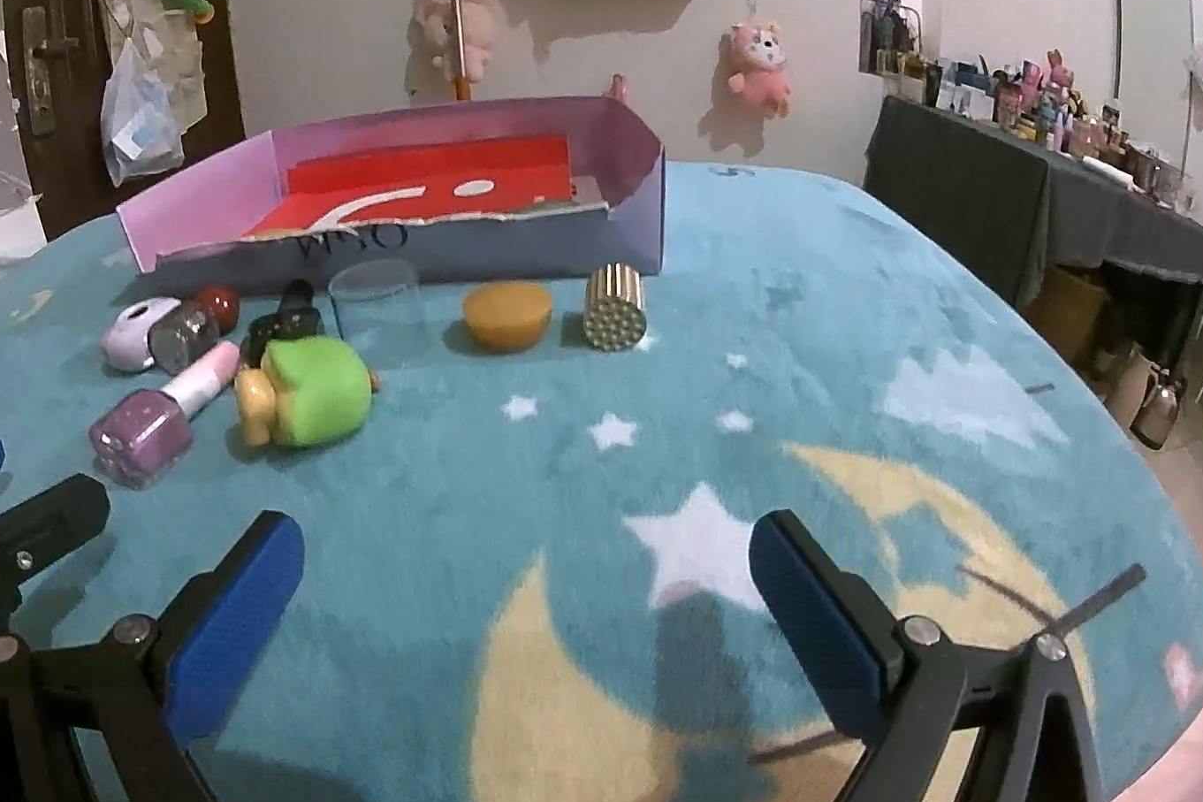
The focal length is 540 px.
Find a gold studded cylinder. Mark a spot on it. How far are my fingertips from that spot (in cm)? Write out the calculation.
Where the fingertips would meet: at (528, 509), depth ≈ 12.9 cm
Gold studded cylinder: at (614, 309), depth ≈ 20.5 cm
Forward = object depth - fingertip depth = 20.5 - 12.9 = 7.6 cm
Right of the fingertips ≈ 3.3 cm
Down from the fingertips ≈ -5.6 cm
Total distance = sqrt(forward^2 + right^2 + down^2) = sqrt(7.6^2 + 3.3^2 + (-5.6)^2) = 10.0 cm
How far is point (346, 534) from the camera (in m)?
0.143
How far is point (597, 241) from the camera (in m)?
0.253
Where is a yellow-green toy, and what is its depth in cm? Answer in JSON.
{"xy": [308, 401], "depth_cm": 15.8}
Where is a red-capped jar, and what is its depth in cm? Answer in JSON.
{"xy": [193, 326], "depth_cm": 21.6}
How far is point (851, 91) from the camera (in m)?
1.154
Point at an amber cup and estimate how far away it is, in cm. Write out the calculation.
Location: (508, 317)
Edges: (463, 317), (551, 317)
Size in pixels = 551 - 463 = 88 px
Real size ≈ 3.5 cm
Distance = focal length * real size / size in pixels = 540 * 3.5 / 88 = 21.5 cm
